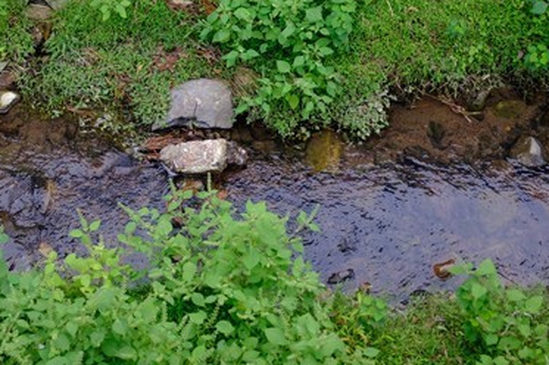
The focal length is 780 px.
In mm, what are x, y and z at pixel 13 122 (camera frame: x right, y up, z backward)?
(-1753, 401, -5137)

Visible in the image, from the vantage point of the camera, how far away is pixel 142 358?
9.81ft

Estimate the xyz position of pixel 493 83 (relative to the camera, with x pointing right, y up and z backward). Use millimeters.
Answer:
(1455, 666, -5419)

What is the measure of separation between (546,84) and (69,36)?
324cm

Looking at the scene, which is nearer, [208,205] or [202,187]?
[208,205]

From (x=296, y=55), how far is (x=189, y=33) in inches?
30.0

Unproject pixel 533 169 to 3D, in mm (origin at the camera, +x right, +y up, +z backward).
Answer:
(1623, 81, -5154)

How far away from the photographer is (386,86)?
5.30 meters

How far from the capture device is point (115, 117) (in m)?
5.17

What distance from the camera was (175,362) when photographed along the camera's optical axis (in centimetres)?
301

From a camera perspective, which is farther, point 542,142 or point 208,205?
point 542,142

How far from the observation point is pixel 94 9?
530 cm

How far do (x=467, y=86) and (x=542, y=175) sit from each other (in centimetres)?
77

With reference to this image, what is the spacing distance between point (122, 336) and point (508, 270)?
255cm

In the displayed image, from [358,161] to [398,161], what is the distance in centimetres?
25

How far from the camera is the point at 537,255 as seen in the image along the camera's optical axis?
15.7 feet

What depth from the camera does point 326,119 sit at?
202 inches

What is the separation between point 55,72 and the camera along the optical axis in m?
5.22

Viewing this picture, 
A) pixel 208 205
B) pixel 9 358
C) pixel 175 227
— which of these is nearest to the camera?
pixel 9 358

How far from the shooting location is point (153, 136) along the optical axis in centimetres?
510

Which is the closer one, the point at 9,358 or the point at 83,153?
the point at 9,358

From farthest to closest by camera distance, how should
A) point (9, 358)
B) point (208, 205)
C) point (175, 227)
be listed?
point (175, 227) > point (208, 205) > point (9, 358)

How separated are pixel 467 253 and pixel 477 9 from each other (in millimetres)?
1735
